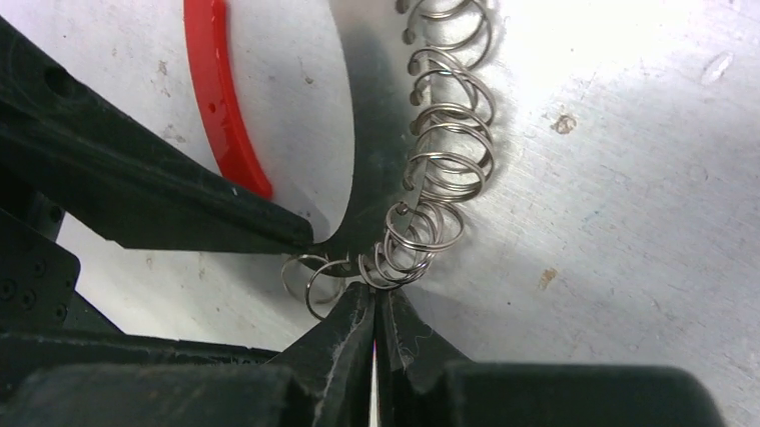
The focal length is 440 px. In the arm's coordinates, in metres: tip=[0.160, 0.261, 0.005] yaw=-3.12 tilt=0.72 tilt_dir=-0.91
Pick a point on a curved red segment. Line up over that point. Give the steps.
Curved red segment: at (252, 175)
Going straight down, the gripper lands at: (379, 288)
Error right in the image ~ -0.050 m
Error up in the image ~ 0.036 m
Image right, in the arm's axes = (cos(yaw), sin(yaw)) = (cos(-3.12), sin(-3.12)) = (-1.000, -0.022)
Image up, in the arm's axes = (-sin(yaw), cos(yaw)) = (0.022, -1.000)
Move = error right * image right + error up * image up = -0.050 * (-1.000, -0.022) + 0.036 * (0.022, -1.000) = (0.051, -0.035) m
New position = tip + move = (0.160, 0.261) + (0.051, -0.035) = (0.211, 0.226) m
Distance to move = sqrt(0.051**2 + (-0.035)**2) = 0.062 m
Already lined up (within 0.02 m)? 0.062 >= 0.02, so no
